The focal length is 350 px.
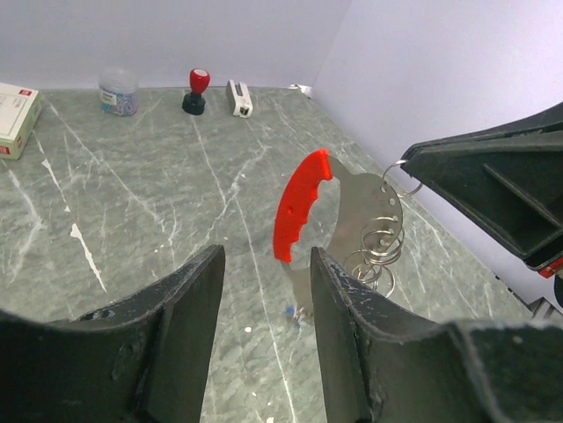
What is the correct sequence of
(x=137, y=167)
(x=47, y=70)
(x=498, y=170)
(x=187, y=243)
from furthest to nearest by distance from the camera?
(x=47, y=70) → (x=137, y=167) → (x=187, y=243) → (x=498, y=170)

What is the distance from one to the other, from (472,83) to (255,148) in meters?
0.429

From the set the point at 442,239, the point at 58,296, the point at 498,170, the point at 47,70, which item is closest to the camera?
the point at 498,170

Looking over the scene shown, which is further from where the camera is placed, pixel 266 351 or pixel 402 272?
pixel 402 272

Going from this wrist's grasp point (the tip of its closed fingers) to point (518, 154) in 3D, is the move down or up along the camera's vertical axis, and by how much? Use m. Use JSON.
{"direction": "up", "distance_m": 0.047}

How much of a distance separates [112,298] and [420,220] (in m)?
0.555

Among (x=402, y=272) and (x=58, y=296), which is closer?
(x=58, y=296)

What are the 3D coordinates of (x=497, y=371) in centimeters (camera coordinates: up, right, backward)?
(-1.5, 2.0, -3.1)

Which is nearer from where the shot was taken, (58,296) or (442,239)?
(58,296)

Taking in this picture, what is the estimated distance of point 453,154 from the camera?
16.5 cm

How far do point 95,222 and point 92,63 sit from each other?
32.6 centimetres

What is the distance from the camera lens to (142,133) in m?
0.552

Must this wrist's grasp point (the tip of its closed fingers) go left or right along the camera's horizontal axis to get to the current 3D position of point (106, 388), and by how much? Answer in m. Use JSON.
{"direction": "left", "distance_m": 0.031}

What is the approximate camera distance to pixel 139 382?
0.067 metres

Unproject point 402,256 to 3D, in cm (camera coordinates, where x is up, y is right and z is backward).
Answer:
(-7.2, 20.5, -57.7)

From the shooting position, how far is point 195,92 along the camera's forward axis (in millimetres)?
620

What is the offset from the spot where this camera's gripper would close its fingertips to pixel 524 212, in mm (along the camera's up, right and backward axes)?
(19, 126, -29)

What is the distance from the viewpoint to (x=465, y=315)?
53.6 centimetres

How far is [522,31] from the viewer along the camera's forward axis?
0.576 metres

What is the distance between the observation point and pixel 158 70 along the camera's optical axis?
0.658 metres

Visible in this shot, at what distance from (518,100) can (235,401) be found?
0.656 metres

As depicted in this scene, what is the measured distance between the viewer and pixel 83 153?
1.572ft

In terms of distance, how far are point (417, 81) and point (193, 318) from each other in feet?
2.491

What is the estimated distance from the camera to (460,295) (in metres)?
0.564

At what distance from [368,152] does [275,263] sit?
0.431 meters

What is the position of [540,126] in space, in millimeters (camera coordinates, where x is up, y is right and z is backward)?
(43, 127, -167)

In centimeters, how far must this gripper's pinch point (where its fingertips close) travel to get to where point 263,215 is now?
37.8
